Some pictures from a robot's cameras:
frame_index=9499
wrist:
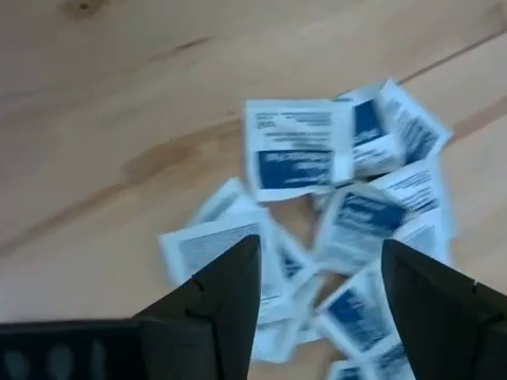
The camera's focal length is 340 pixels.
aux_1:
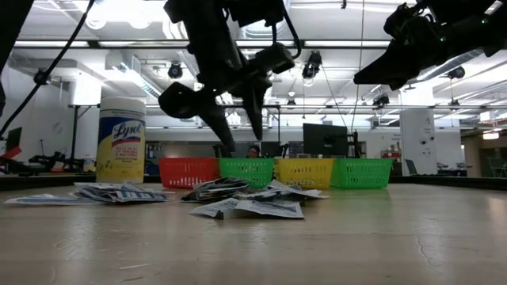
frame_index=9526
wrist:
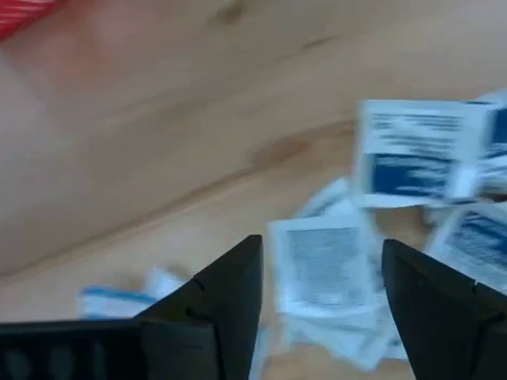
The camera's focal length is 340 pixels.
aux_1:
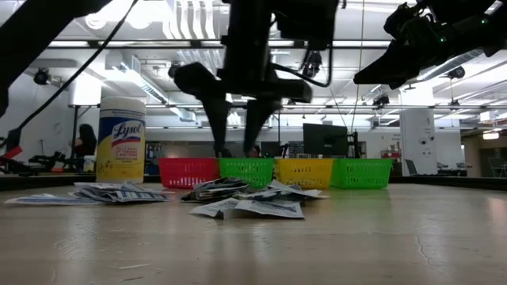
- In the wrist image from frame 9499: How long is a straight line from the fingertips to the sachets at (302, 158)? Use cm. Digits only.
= 6.6
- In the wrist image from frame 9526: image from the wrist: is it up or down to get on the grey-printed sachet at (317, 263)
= down
